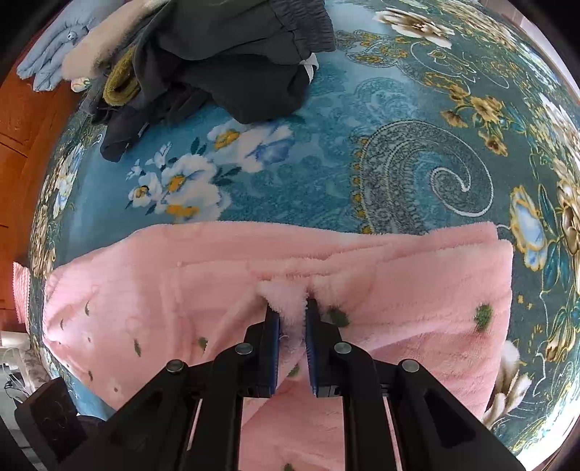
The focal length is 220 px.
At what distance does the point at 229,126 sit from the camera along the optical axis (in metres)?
0.212

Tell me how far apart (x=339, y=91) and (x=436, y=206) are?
6.07 inches

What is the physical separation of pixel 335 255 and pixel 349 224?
5.5 cm

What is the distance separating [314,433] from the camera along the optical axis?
105mm

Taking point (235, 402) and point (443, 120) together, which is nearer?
point (235, 402)

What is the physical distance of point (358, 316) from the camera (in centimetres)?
10.9

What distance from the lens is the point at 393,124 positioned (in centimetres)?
17.2

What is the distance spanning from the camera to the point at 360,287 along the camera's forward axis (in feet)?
0.362

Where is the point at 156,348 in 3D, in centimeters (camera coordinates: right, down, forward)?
(-12.4, 9.4, 16.5)

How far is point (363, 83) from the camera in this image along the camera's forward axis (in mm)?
186

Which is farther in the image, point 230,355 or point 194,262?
point 194,262

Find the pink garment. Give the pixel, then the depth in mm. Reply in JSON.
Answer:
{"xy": [217, 272], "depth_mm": 135}

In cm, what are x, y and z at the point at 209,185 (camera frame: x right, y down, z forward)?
(-7.9, -6.3, 20.6)

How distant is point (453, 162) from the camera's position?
154mm

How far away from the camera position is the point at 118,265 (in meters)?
0.162

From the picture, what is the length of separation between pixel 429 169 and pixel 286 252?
0.146 metres

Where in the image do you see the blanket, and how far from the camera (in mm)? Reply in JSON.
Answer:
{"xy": [417, 296], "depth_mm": 101}

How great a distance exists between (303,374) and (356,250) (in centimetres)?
8.0
